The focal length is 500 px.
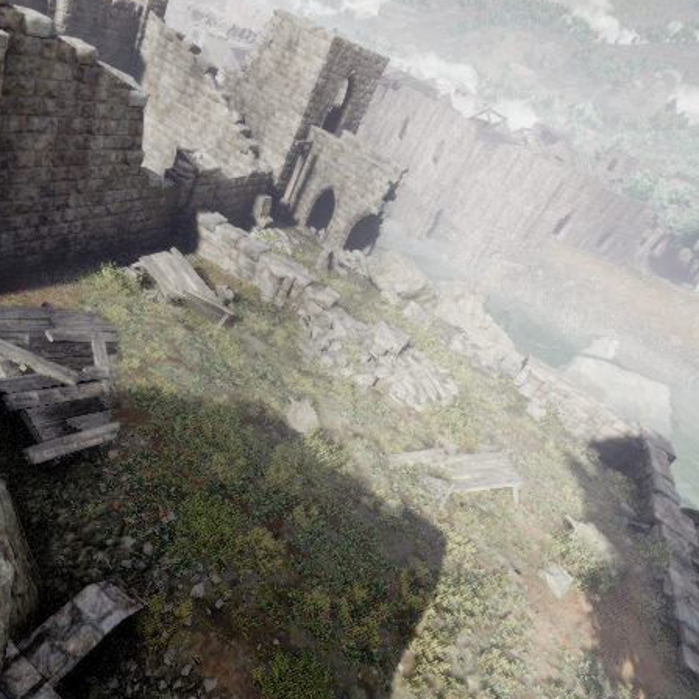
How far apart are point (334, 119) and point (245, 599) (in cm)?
2890

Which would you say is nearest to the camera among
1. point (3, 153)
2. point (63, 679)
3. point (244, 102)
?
point (63, 679)

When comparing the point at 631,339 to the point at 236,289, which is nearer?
the point at 236,289

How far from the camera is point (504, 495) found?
14.5 m

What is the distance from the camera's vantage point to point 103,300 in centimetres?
1469

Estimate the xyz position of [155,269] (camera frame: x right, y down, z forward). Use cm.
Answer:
(-660, -276, 1613)

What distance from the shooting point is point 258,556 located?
9929 millimetres

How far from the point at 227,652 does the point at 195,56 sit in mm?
23886

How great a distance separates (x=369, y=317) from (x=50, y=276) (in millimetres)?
11886

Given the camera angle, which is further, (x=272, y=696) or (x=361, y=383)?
(x=361, y=383)

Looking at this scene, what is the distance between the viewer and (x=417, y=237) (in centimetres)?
4881

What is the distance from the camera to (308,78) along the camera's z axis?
2492 cm

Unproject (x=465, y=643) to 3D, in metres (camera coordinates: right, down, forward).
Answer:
(2.16, 5.57, 10.46)

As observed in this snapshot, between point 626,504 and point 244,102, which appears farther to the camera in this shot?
point 244,102

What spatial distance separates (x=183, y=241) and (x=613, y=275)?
41.1 m

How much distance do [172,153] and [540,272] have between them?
34.2 meters

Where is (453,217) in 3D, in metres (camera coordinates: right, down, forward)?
(11.01, -14.52, 54.16)

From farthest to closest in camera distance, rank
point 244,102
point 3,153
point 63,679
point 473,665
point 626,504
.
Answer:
point 244,102, point 626,504, point 3,153, point 473,665, point 63,679

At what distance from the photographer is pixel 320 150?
88.3 feet

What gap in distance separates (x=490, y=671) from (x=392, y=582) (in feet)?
7.23

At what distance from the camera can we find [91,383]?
37.5ft

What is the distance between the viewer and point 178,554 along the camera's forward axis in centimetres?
936

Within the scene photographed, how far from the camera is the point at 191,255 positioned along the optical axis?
1944cm
